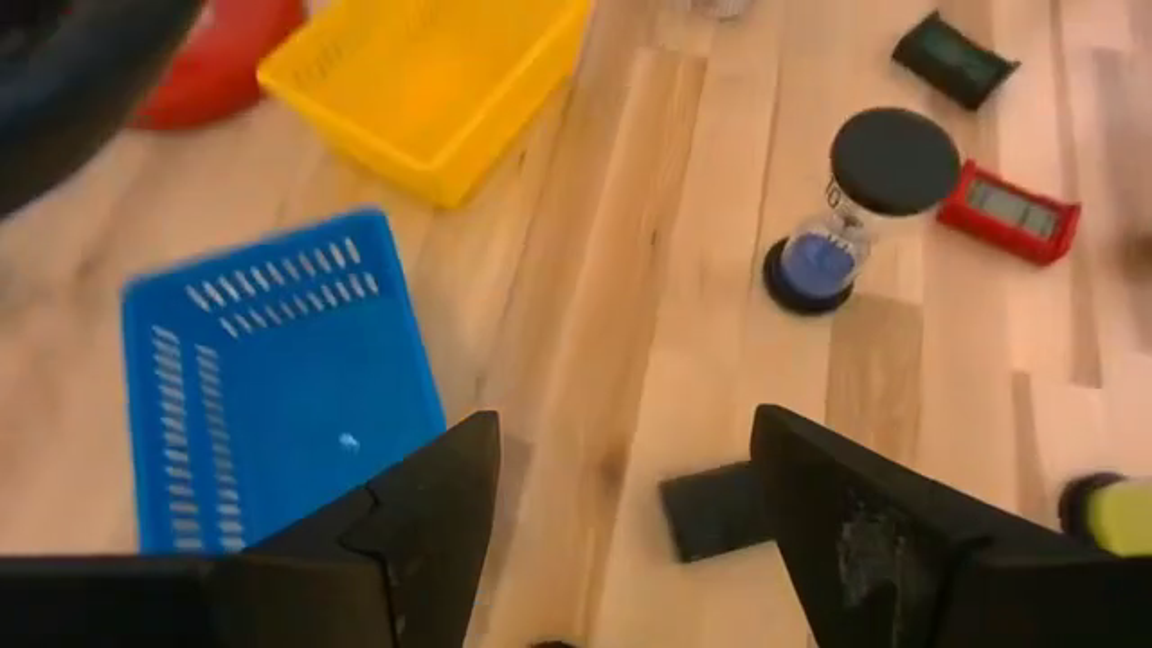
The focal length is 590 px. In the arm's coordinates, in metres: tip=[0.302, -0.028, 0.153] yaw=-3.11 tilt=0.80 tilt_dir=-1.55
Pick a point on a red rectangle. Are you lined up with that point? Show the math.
Red rectangle: at (1008, 202)
Spot straight below the gripper: (602, 536)
Gap right in the picture ≈ 0.224 m
Gap up in the picture ≈ 0.168 m
Picture right, in the arm's axes = (cos(yaw), sin(yaw)) = (cos(-3.11), sin(-3.11)) = (-1.000, -0.032)
Picture up, in the arm's axes = (-sin(yaw), cos(yaw)) = (0.032, -1.000)
Move = gap right * picture right + gap up * picture up = 0.224 * (-1.000, -0.032) + 0.168 * (0.032, -1.000) = (-0.219, -0.175) m
Target = tip + move = (0.302, -0.028) + (-0.219, -0.175) = (0.083, -0.203) m
Distance to move = sqrt((-0.219)^2 + (-0.175)^2) = 0.280 m
Lined up (within 0.02 m)? 0.280 >= 0.02, so no
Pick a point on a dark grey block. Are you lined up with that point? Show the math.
Dark grey block: at (719, 510)
Spot straight below the gripper: (602, 536)
Gap right in the picture ≈ 0.049 m
Gap up in the picture ≈ 0.008 m
Picture right, in the arm's axes = (cos(yaw), sin(yaw)) = (cos(-3.11), sin(-3.11)) = (-1.000, -0.032)
Picture up, in the arm's axes = (-sin(yaw), cos(yaw)) = (0.032, -1.000)
Move = gap right * picture right + gap up * picture up = 0.049 * (-1.000, -0.032) + 0.008 * (0.032, -1.000) = (-0.049, -0.010) m
Target = tip + move = (0.302, -0.028) + (-0.049, -0.010) = (0.253, -0.038) m
Distance to move = sqrt((-0.049)^2 + (-0.010)^2) = 0.050 m
Lined up (within 0.02 m)? 0.050 >= 0.02, so no
